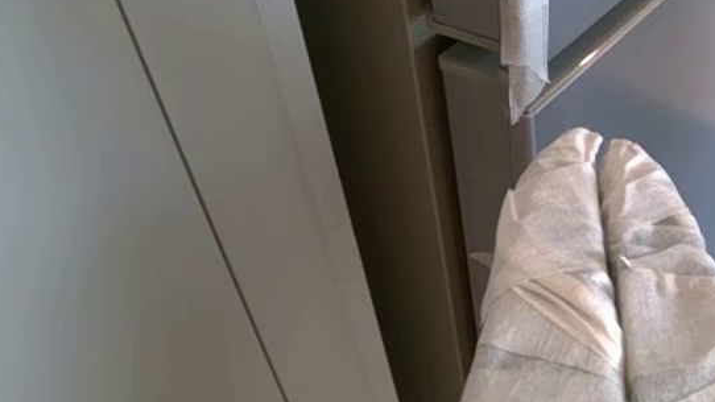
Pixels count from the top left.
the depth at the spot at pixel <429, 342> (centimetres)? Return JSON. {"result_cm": 51.5}
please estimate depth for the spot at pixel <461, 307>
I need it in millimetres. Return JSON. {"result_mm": 479}
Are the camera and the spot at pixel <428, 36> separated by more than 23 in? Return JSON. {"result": false}
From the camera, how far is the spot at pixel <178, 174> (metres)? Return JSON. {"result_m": 0.329}
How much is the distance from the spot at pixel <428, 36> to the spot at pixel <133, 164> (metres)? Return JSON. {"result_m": 0.130}
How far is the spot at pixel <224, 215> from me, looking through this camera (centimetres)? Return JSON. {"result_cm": 35.5}
